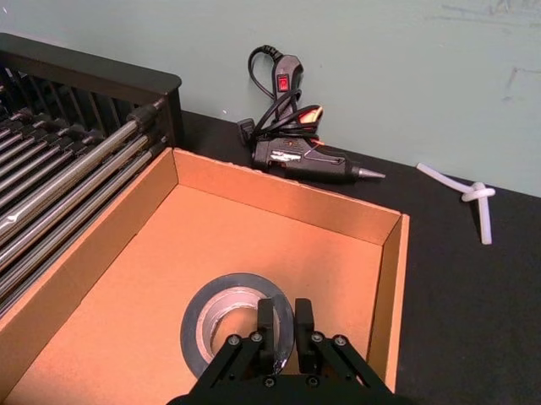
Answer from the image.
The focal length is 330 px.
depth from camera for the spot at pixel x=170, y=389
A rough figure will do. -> The spot at pixel x=170, y=389 sits about 19 centimetres away.
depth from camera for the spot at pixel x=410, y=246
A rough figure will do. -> The spot at pixel x=410, y=246 sits about 27 centimetres away.
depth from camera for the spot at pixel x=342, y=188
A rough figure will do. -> The spot at pixel x=342, y=188 sits about 32 centimetres away.
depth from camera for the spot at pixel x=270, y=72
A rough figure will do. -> The spot at pixel x=270, y=72 sits about 33 centimetres away.
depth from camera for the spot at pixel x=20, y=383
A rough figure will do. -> The spot at pixel x=20, y=383 sits about 19 centimetres away.
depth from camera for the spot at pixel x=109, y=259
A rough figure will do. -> The spot at pixel x=109, y=259 sits about 24 centimetres away.
